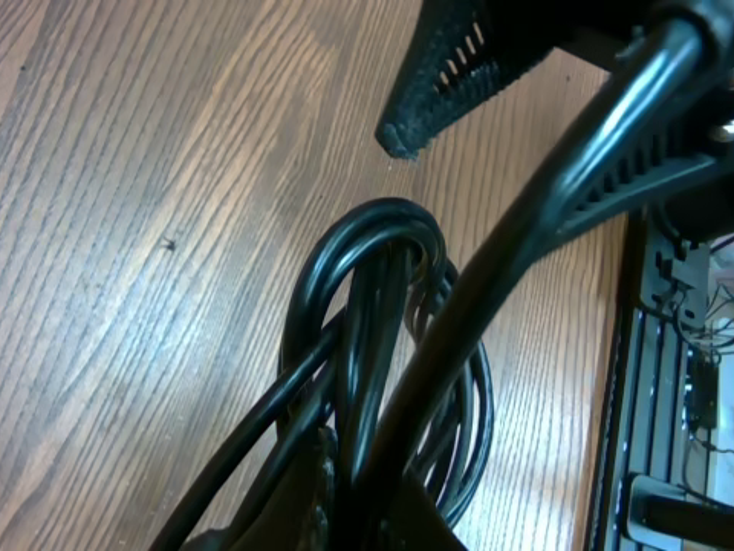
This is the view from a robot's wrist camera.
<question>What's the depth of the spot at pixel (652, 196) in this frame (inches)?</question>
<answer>around 5.4 in</answer>
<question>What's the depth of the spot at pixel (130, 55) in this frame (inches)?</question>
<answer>around 13.4 in</answer>
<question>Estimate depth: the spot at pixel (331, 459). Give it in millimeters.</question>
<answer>around 77 mm</answer>
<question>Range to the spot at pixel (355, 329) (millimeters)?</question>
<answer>around 98 mm</answer>
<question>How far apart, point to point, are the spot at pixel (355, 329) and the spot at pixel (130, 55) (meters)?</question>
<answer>around 0.334 m</answer>
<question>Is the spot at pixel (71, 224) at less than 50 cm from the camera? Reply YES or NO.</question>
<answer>YES</answer>
